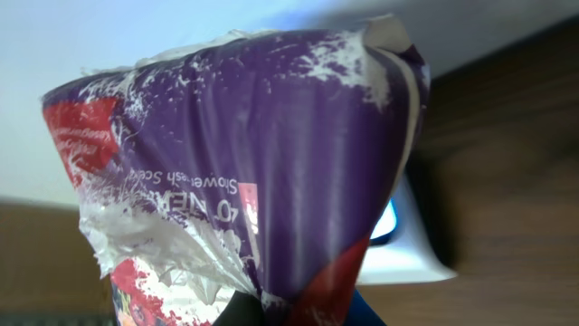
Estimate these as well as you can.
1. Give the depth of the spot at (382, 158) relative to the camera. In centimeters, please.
Roughly 6.4 centimeters
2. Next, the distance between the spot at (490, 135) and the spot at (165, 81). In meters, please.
Roughly 0.220 meters
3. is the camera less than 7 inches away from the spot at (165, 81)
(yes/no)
Yes
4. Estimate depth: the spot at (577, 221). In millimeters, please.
Roughly 169 millimeters
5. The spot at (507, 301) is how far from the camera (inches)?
Roughly 7.2 inches
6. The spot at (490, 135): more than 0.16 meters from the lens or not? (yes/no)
Yes
